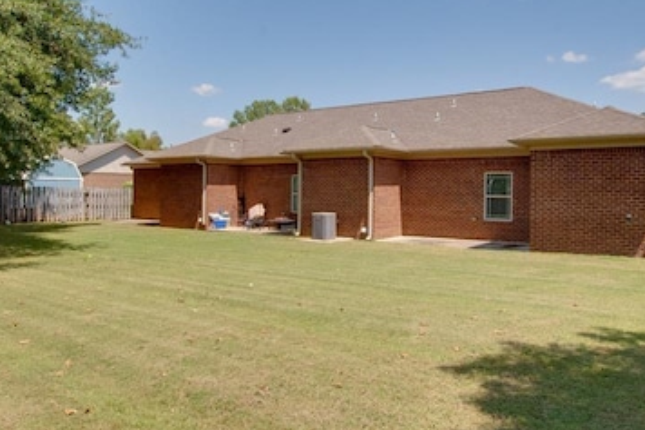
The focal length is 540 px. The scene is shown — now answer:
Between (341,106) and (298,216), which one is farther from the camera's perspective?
(341,106)

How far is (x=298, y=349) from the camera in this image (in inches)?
227

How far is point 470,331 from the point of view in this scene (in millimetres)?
6424

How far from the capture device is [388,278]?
10.2 meters

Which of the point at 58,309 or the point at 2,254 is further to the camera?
the point at 2,254

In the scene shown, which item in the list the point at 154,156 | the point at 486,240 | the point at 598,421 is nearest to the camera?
the point at 598,421

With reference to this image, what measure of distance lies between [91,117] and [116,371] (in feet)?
43.7

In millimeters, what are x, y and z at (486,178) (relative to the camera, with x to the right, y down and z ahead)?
(5304, -1176, 17161)

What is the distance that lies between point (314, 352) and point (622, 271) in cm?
837

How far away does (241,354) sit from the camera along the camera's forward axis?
220 inches

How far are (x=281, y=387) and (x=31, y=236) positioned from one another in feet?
54.1

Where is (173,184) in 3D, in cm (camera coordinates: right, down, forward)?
(-646, -137, 2388)

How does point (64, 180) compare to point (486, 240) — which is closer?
point (486, 240)

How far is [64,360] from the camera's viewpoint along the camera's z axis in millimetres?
5500

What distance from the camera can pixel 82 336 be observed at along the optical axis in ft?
20.8

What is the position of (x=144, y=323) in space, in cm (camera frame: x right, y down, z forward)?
(-219, 134, 687)

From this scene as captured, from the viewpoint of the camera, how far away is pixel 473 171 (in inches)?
684

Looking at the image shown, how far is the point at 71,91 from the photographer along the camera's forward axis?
15.3 m

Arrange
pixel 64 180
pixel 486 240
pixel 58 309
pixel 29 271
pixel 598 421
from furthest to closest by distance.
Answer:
pixel 64 180 > pixel 486 240 > pixel 29 271 > pixel 58 309 > pixel 598 421

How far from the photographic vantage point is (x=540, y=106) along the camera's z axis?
18249 mm

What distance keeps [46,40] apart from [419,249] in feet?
35.5

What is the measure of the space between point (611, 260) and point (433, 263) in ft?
14.7

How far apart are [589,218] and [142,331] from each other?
11.7 meters
